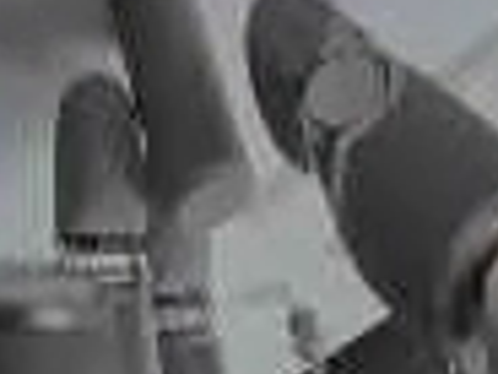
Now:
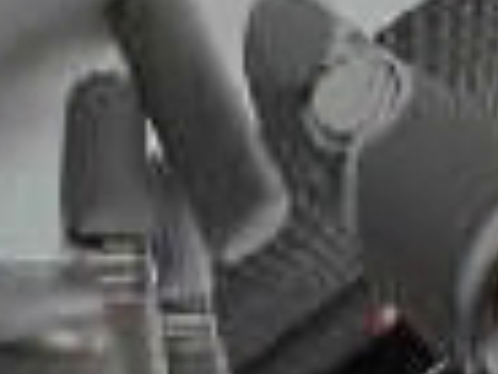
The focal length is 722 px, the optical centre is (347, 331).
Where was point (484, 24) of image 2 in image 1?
out of view
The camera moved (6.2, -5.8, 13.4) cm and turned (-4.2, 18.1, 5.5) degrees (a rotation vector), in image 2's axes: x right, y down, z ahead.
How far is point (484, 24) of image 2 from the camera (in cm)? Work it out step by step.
In image 1: out of view, so can't triangulate
Depth by eye ≈ 29.7 cm
